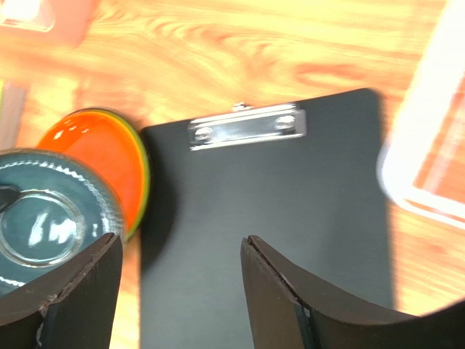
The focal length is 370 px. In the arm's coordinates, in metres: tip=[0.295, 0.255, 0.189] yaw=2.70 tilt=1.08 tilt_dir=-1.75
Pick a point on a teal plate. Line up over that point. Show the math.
Teal plate: at (34, 223)
Where the gripper would land: (272, 247)
Error right in the image ≈ -0.153 m
Error up in the image ≈ 0.019 m
Image right, in the arm's axes = (cos(yaw), sin(yaw)) = (cos(2.70), sin(2.70)) = (-0.904, 0.427)
Image up, in the arm's axes = (-sin(yaw), cos(yaw)) = (-0.427, -0.904)
Move = error right · image right + error up · image up = -0.153 · (-0.904, 0.427) + 0.019 · (-0.427, -0.904) = (0.130, -0.083) m
Goal = tip + move = (0.295, 0.255) + (0.130, -0.083) = (0.425, 0.172) m
Length of the move = √(0.130² + (-0.083)²) = 0.154 m
Lined up before the move (within 0.02 m)? 0.154 ≥ 0.02, so no
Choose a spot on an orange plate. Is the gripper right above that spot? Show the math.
Orange plate: at (100, 149)
Where the gripper would land: (272, 247)
Error right in the image ≈ -0.167 m
Error up in the image ≈ 0.101 m
Image right, in the arm's axes = (cos(yaw), sin(yaw)) = (cos(2.70), sin(2.70)) = (-0.904, 0.427)
Image up, in the arm's axes = (-sin(yaw), cos(yaw)) = (-0.427, -0.904)
Move = error right · image right + error up · image up = -0.167 · (-0.904, 0.427) + 0.101 · (-0.427, -0.904) = (0.108, -0.163) m
Goal = tip + move = (0.295, 0.255) + (0.108, -0.163) = (0.403, 0.092) m
Length of the move = √(0.108² + (-0.163)²) = 0.196 m
Lined up (within 0.02 m)? 0.196 ≥ 0.02, so no
